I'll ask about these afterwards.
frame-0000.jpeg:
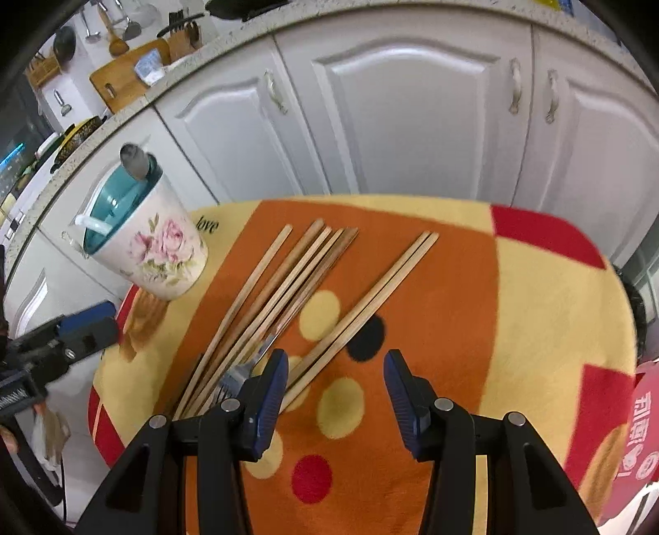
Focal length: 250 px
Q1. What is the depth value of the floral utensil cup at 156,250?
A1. 0.20 metres from the camera.

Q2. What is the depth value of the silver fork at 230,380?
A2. I'd estimate 0.17 metres.

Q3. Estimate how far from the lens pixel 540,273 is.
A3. Depth: 0.16 metres.

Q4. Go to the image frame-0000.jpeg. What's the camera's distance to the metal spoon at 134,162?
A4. 0.16 metres from the camera.

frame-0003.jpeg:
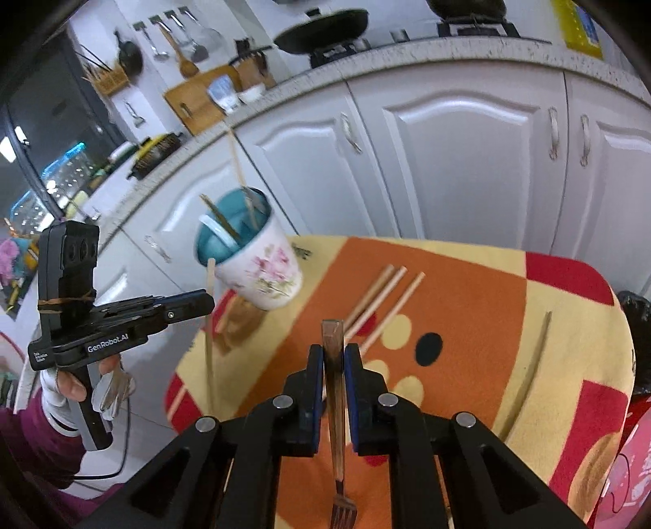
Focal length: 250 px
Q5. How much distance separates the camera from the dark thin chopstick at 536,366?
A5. 0.17 metres or so.

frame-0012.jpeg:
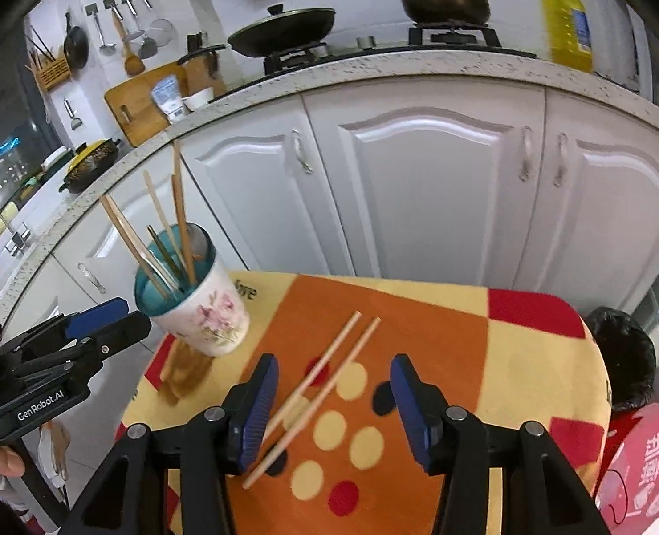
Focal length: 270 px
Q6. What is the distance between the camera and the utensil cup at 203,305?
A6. It's roughly 0.27 metres from the lens.

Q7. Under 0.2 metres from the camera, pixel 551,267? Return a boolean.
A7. False

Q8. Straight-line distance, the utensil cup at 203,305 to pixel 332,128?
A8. Approximately 0.42 metres.

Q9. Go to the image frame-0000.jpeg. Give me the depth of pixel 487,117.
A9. Somewhere near 0.30 metres.

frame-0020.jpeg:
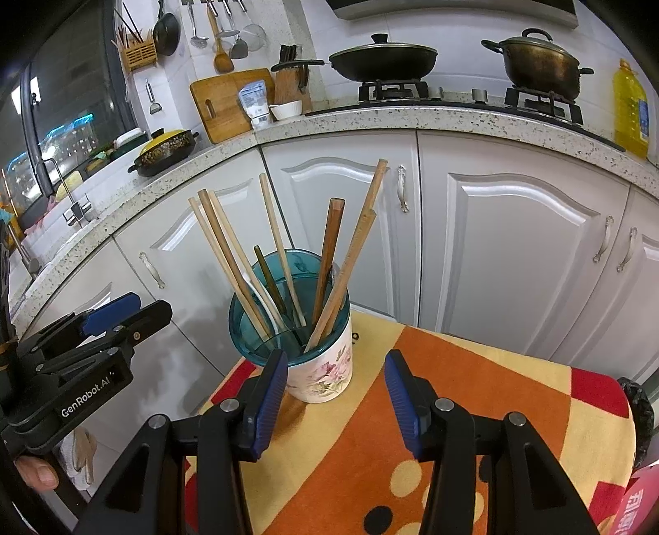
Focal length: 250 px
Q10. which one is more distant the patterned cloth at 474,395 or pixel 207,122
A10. Farther: pixel 207,122

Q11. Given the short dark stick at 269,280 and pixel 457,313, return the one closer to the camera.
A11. It looks like the short dark stick at 269,280 is nearer.

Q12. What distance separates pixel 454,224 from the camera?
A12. Pixel 454,224 sits about 0.49 metres away.

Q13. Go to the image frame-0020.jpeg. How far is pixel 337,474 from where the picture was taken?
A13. It's 0.22 metres away.

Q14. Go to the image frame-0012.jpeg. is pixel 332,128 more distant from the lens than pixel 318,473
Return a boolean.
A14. True

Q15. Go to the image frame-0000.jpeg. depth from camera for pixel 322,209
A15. About 0.26 metres from the camera.

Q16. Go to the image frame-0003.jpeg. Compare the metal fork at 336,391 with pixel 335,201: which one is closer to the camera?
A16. The metal fork at 336,391 is nearer.

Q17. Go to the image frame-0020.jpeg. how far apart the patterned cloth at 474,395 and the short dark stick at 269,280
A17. Around 0.27 metres, point to point.

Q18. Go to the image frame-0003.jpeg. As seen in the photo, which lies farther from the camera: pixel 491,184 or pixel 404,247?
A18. Pixel 491,184 is the farther one.

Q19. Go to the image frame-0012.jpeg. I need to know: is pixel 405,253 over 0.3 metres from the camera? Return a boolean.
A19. True

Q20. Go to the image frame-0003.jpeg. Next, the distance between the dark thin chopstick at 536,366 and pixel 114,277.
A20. ~0.85 metres

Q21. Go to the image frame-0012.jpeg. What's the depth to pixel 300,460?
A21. Close to 0.21 metres.

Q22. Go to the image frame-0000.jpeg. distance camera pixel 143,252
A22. That's 0.19 metres.

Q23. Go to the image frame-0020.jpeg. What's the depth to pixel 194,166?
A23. Maybe 0.48 metres.

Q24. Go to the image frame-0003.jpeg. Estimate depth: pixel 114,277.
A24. It's 0.50 metres away.

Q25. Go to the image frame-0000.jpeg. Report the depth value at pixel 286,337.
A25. 0.19 metres from the camera.

